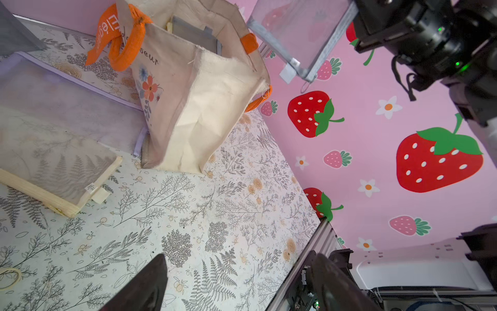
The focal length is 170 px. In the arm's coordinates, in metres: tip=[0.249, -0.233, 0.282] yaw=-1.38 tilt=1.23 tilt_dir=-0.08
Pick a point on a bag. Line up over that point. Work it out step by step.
Bag: pixel (197, 87)
Spot straight below the gripper: (137, 291)
Gap right in the image ≈ -0.035 m (as if seen from straight overhead; perspective puts the point's pixel right of the landing spot)
Gap up in the image ≈ 0.221 m
Image right, in the arm's axes = (cos(yaw), sin(yaw)) = (cos(-1.38), sin(-1.38)) = (0.190, -0.982)
Image up, in the arm's axes = (-sin(yaw), cos(yaw)) = (0.982, 0.190)
Move = gap right × image right + gap up × image up = -0.035 × (0.190, -0.982) + 0.221 × (0.982, 0.190) = (0.210, 0.076) m
New position = tip + move = (0.249, -0.233) + (0.210, 0.076) = (0.459, -0.157) m
Length of the move = √(0.210² + 0.076²) = 0.223 m
Lined up to begin with (within 0.02 m)? 0.223 ≥ 0.02, so no
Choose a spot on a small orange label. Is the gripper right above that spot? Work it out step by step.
Small orange label: pixel (107, 31)
Spot straight below the gripper: (137, 291)
Gap right in the image ≈ -0.195 m
Gap up in the image ≈ 0.350 m
Image right, in the arm's axes = (cos(yaw), sin(yaw)) = (cos(-1.38), sin(-1.38)) = (0.190, -0.982)
Image up, in the arm's axes = (-sin(yaw), cos(yaw)) = (0.982, 0.190)
Move = gap right × image right + gap up × image up = -0.195 × (0.190, -0.982) + 0.350 × (0.982, 0.190) = (0.307, 0.258) m
New position = tip + move = (0.249, -0.233) + (0.307, 0.258) = (0.556, 0.025) m
Length of the move = √(0.307² + 0.258²) = 0.401 m
Lined up (within 0.02 m)? 0.401 ≥ 0.02, so no
